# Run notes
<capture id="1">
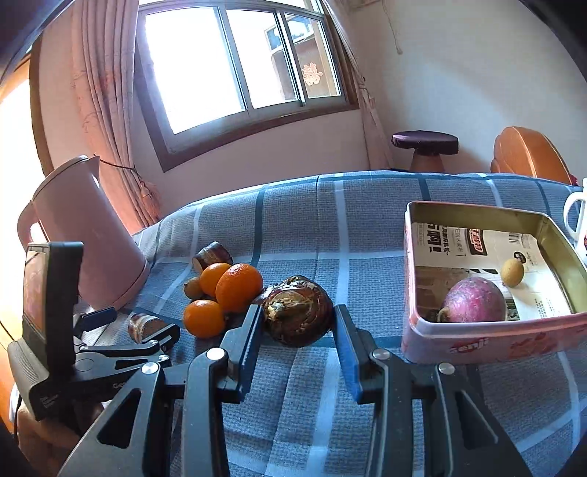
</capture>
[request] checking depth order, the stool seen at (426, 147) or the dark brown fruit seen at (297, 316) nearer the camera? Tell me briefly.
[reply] Closer: the dark brown fruit
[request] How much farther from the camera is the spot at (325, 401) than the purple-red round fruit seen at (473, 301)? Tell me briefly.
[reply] Around 0.8 in, I think.
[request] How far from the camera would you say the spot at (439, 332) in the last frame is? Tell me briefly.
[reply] Estimated at 3.9 in.
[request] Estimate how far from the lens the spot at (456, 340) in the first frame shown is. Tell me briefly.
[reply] Maybe 3.8 in.
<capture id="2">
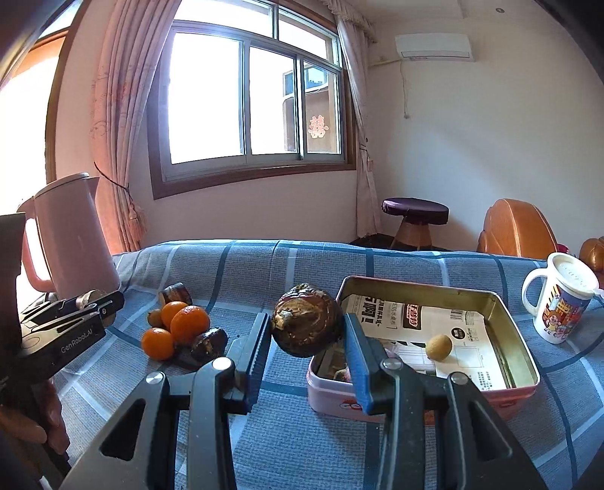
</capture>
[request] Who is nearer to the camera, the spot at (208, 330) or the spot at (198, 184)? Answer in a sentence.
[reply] The spot at (208, 330) is nearer.
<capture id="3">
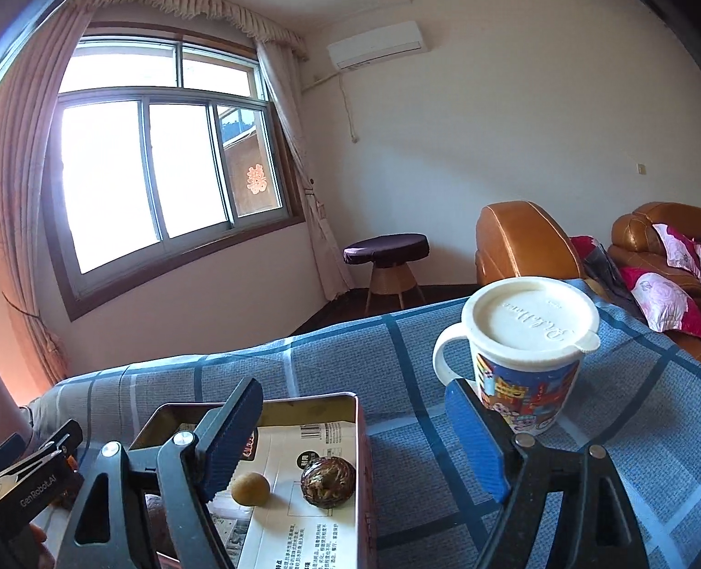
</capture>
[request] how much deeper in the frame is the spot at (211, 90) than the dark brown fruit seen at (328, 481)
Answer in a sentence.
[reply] That's about 48.7 in.
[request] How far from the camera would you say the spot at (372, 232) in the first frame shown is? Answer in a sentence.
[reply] It's roughly 9.7 in from the lens.
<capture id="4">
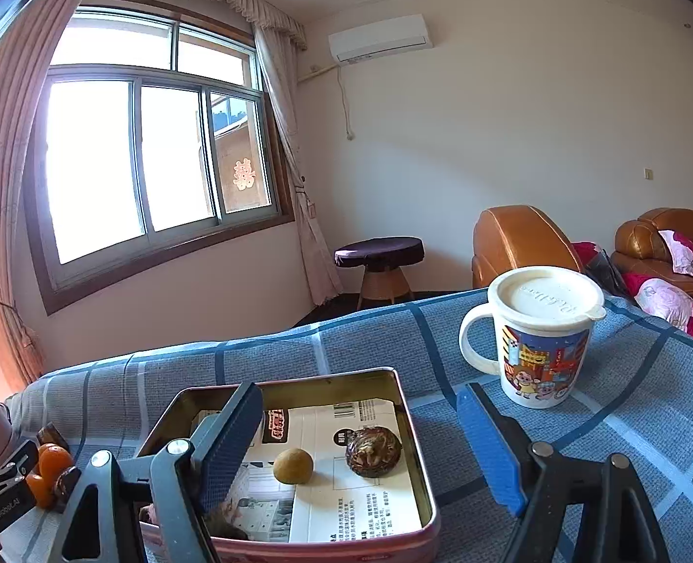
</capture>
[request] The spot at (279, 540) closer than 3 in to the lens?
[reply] nope
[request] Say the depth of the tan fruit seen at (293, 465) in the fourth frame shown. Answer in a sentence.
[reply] It's 6.8 in away.
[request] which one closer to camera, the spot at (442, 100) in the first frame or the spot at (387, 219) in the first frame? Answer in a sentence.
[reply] The closer one is the spot at (387, 219) in the first frame.
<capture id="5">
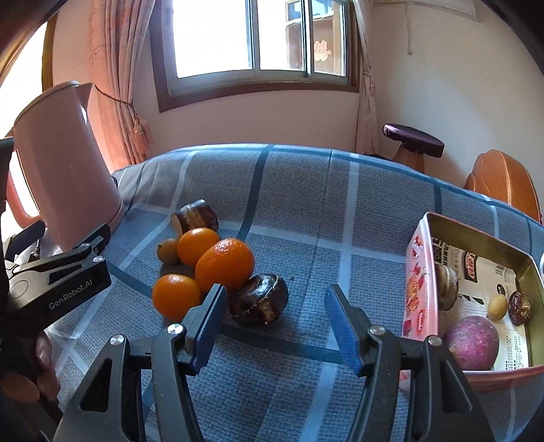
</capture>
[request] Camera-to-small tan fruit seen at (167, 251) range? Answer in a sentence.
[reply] It's roughly 7.0 in from the lens.
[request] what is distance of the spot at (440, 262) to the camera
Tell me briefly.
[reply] Looks like 6.5 in.
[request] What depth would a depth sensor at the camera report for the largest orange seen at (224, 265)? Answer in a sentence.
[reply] I'd estimate 5.5 in.
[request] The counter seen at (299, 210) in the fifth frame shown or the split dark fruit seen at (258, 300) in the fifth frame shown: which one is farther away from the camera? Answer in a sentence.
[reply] The counter is the more distant one.
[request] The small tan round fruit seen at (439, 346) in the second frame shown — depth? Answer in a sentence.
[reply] I'd estimate 7.3 in.
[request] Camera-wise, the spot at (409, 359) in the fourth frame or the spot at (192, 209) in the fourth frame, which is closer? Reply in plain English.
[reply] The spot at (409, 359) in the fourth frame, by the look of it.
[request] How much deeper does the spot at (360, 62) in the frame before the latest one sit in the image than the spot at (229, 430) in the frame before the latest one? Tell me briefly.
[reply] About 76.2 in further away.
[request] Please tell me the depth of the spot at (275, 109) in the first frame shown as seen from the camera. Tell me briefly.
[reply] Depth: 50.4 in.
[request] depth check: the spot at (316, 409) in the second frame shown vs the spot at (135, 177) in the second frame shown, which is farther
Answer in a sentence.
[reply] The spot at (135, 177) in the second frame shown, it's more distant.
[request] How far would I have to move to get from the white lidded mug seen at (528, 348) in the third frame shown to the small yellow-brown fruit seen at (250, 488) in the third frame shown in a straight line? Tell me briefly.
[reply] 8.0 in or so.
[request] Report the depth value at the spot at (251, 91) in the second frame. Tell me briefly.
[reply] Maybe 47.8 in.
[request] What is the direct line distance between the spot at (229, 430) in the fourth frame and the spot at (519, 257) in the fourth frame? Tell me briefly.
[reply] Best guess: 42.6 in.
